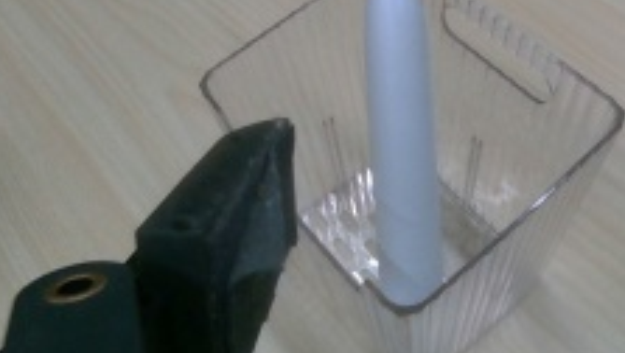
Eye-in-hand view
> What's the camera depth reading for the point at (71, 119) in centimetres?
35.2 cm
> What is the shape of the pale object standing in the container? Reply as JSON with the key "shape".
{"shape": "cylinder"}
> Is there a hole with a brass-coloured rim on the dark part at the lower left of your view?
Yes, there is.
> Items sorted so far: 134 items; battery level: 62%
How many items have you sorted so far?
I have sorted 134 items so far.
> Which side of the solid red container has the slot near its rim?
The container is clear, not red.
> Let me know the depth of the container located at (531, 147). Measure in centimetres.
21.7 cm
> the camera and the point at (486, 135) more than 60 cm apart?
No
